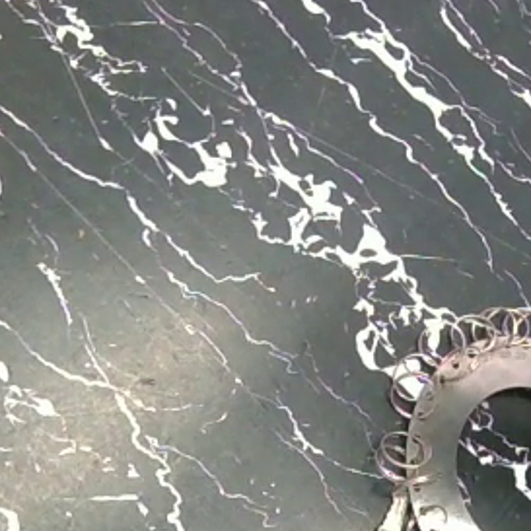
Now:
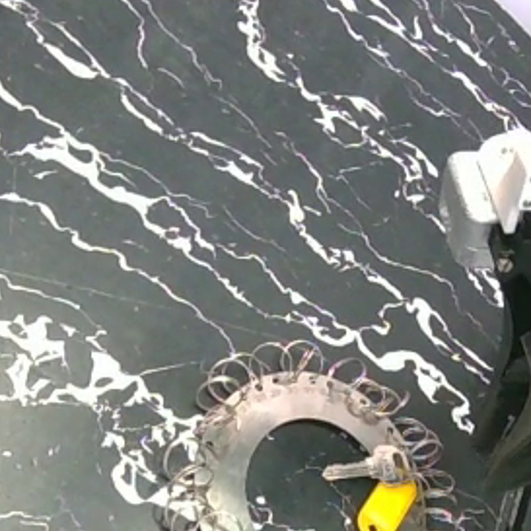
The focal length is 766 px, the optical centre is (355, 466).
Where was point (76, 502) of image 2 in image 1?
[320, 351]
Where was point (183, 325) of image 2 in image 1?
[450, 224]
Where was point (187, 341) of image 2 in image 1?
[451, 239]
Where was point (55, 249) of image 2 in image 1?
[353, 127]
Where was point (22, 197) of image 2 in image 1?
[336, 75]
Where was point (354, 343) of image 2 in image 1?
out of view
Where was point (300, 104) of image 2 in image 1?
out of view
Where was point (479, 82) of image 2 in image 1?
out of view
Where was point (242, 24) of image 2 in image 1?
out of view
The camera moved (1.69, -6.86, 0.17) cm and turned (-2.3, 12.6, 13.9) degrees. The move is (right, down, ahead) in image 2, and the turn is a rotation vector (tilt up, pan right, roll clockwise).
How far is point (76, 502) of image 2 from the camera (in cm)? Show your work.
In image 1: (320, 351)
Lens distortion: small
Corrected for the turn = (320, 351) rotated by (2.3, -12.6, -13.9) degrees = (115, 348)
Shift in y = 348 − 502 = -154 px
Pixels from centre = 348 − 466 = -118 px
Depth = (focal length × move down − pixels from centre × move ahead) ÷ shift = (766 × (-6.86) − (-118) × 0.17) ÷ (-154) = (-5254.76 − (-20.06)) ÷ (-154) = -5234.7 ÷ (-154) = 34.0 cm
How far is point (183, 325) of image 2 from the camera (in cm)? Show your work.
In image 1: (450, 224)
Lens distortion: small
Corrected for the turn = (450, 224) rotated by (2.3, -12.6, -13.9) degrees = (217, 193)
Shift in y = 193 − 325 = -132 px
Pixels from centre = 193 − 466 = -273 px
Depth = (focal length × move down − pixels from centre × move ahead) ÷ shift = (766 × (-6.86) − (-273) × 0.17) ÷ (-132) = (-5254.76 − (-46.41)) ÷ (-132) = -5208.35 ÷ (-132) = 39.5 cm
